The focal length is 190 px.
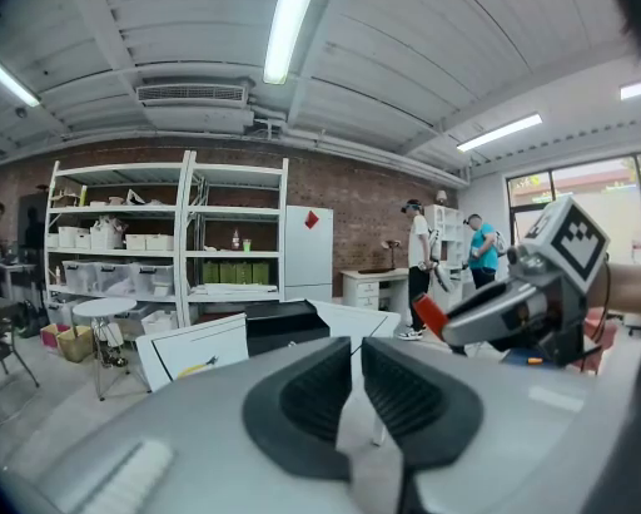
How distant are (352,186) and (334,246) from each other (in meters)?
1.022

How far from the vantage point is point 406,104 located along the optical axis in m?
1.844

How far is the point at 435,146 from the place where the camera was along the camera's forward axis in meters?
2.655

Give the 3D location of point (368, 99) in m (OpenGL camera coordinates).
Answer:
(0.516, 1.893, -1.790)

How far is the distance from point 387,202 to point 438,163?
1.684m

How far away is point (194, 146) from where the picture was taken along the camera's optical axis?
2.211 m

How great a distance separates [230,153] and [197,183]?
24.51 inches

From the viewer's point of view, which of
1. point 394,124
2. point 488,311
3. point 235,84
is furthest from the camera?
point 394,124

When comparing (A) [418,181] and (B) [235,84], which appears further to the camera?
(A) [418,181]

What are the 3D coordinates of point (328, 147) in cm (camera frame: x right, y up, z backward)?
(7.9, 156.2, -244.9)

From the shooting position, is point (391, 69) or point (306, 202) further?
point (306, 202)

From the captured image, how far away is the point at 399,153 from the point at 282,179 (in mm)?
2345

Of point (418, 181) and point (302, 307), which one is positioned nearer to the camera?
point (302, 307)

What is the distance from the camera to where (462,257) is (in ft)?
11.301

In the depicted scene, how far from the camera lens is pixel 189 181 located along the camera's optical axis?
167.7 centimetres

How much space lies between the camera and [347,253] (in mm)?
2909

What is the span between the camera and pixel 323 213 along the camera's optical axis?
2109mm

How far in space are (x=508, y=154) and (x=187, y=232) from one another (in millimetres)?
5719

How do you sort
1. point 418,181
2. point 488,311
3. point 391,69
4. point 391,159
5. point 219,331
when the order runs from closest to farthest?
1. point 488,311
2. point 219,331
3. point 391,69
4. point 391,159
5. point 418,181

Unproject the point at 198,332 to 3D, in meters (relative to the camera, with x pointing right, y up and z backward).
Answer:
(-0.441, -0.271, -0.618)

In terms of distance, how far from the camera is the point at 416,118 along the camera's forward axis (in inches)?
81.34

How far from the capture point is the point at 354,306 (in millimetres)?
2388

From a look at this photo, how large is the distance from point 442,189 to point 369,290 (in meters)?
3.059
